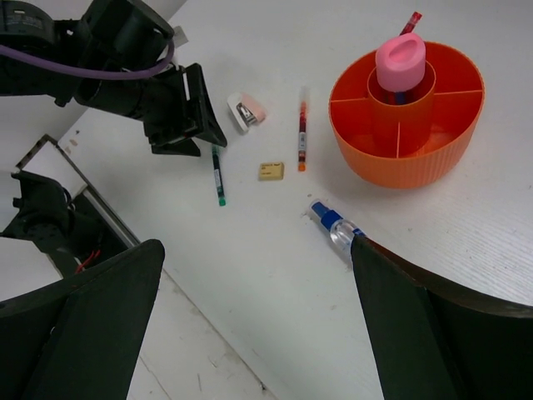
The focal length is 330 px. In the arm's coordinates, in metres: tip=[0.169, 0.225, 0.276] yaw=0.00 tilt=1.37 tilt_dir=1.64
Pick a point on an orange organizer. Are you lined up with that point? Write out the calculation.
Orange organizer: at (387, 162)
Where the gripper would land, going straight down: (344, 319)
Offset right in the image ≈ 0.072 m
Offset up in the image ≈ 0.129 m
Image right, in the arm's axes = (cos(yaw), sin(yaw)) = (cos(0.00), sin(0.00)) = (1.000, 0.000)
Image up, in the arm's axes = (-sin(yaw), cos(yaw)) = (0.000, 1.000)
Move = offset right × image right + offset up × image up = 0.072 × (1.000, 0.000) + 0.129 × (0.000, 1.000) = (0.072, 0.129) m
Goal = tip + move = (0.169, 0.225) + (0.072, 0.129) = (0.241, 0.354) m
Length of the move = √(0.072² + 0.129²) = 0.148 m
Lined up (within 0.02 m)? 0.148 ≥ 0.02, so no
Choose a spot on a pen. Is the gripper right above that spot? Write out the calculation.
Pen: at (215, 158)
Where the gripper would land, going straight down: (344, 319)
Offset right in the image ≈ -0.164 m
Offset up in the image ≈ 0.240 m
Image right, in the arm's axes = (cos(yaw), sin(yaw)) = (cos(0.00), sin(0.00)) = (1.000, 0.000)
Image up, in the arm's axes = (-sin(yaw), cos(yaw)) = (0.000, 1.000)
Move = offset right × image right + offset up × image up = -0.164 × (1.000, 0.000) + 0.240 × (0.000, 1.000) = (-0.164, 0.240) m
Goal = tip + move = (0.169, 0.225) + (-0.164, 0.240) = (0.005, 0.465) m
Length of the move = √((-0.164)² + 0.240²) = 0.291 m
Lined up (within 0.02 m)? 0.291 ≥ 0.02, so no
